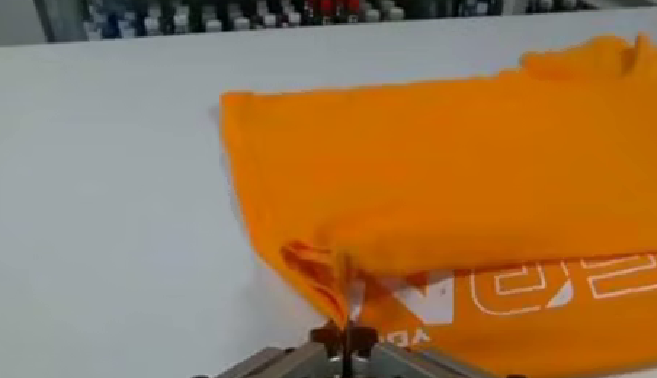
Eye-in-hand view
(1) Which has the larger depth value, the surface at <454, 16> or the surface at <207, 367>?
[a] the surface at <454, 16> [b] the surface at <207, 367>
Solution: a
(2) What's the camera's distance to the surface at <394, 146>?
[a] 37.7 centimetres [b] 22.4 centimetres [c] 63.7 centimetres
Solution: a
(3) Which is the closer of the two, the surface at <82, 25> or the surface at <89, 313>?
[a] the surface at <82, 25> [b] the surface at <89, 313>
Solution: b
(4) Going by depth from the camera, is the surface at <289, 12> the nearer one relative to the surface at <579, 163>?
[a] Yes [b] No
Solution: b
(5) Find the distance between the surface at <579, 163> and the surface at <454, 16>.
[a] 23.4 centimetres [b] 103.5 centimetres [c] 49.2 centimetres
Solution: b
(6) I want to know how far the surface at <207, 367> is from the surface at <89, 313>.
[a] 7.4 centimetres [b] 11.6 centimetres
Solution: a
